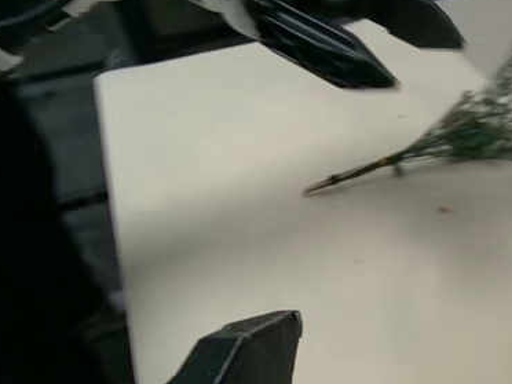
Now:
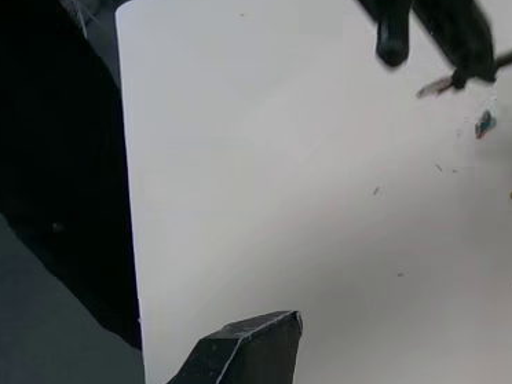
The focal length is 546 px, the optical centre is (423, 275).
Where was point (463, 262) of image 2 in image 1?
[407, 259]
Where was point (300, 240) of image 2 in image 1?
[272, 244]
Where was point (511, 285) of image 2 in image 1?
[446, 274]
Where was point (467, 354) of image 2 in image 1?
[413, 320]
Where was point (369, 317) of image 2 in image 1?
[332, 297]
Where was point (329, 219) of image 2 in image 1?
[296, 230]
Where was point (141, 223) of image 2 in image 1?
[126, 233]
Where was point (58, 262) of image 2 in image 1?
out of view
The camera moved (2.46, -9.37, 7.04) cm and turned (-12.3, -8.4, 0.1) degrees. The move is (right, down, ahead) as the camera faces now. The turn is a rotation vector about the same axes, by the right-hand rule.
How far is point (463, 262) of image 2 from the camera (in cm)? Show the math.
Match in image 1: (407, 259)
Lens distortion: small
With the camera's turn undone = (407, 259) rotated by (12.3, 8.4, -0.1) degrees = (488, 138)
Shift in y = 138 − 262 = -124 px
Pixels from centre = 138 − 275 = -137 px
Depth = (focal length × move down − pixels from centre × move ahead) / shift = (546 × (-9.37) − (-137) × 7.04) / (-124) = (-5116.02 − (-964.48)) / (-124) = -4151.54 / (-124) = 33.5 cm
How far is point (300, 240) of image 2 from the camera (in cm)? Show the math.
Match in image 1: (272, 244)
Lens distortion: small
With the camera's turn undone = (272, 244) rotated by (12.3, 8.4, -0.1) degrees = (352, 126)
Shift in y = 126 − 240 = -114 px
Pixels from centre = 126 − 275 = -149 px
Depth = (focal length × move down − pixels from centre × move ahead) / shift = (546 × (-9.37) − (-149) × 7.04) / (-114) = (-5116.02 − (-1048.96)) / (-114) = -4067.06 / (-114) = 35.7 cm
